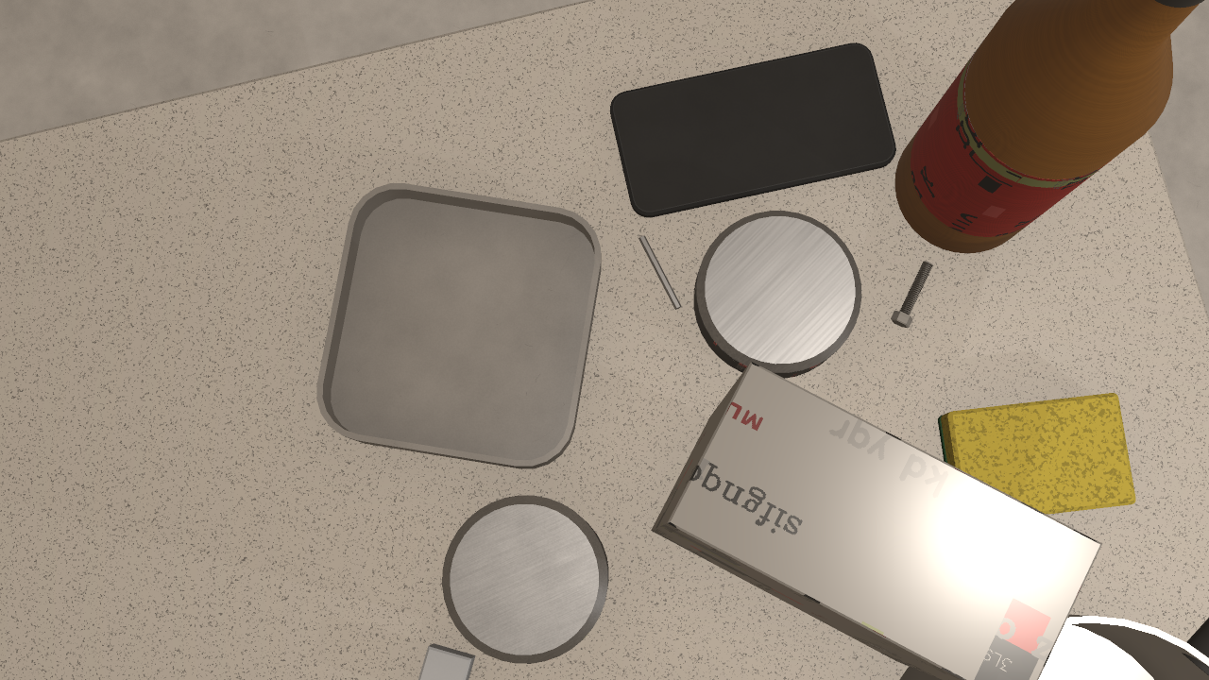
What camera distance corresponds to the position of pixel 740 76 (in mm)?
746

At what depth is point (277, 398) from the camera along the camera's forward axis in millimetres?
730

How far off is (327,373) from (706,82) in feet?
0.84

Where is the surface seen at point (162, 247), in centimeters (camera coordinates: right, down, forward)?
(-23.9, -5.0, 74.2)

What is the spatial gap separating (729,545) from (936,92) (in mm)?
358

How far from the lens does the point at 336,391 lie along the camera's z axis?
727mm

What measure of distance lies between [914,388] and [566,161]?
224mm

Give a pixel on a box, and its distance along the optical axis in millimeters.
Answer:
[875, 535], 497 millimeters

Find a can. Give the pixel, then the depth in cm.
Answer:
(777, 293), 70.1 cm

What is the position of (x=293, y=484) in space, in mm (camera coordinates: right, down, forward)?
(-164, 76, 723)

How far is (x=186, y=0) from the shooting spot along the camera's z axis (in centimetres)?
148.6

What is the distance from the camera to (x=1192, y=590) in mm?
711

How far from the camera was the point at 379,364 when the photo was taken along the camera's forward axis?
0.73 metres

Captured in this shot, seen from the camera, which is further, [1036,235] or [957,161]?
[1036,235]

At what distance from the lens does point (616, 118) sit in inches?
29.25

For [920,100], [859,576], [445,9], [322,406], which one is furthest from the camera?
[445,9]

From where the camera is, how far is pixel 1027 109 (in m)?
0.55

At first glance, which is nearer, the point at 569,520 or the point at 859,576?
the point at 859,576

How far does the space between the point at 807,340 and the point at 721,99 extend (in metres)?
0.14
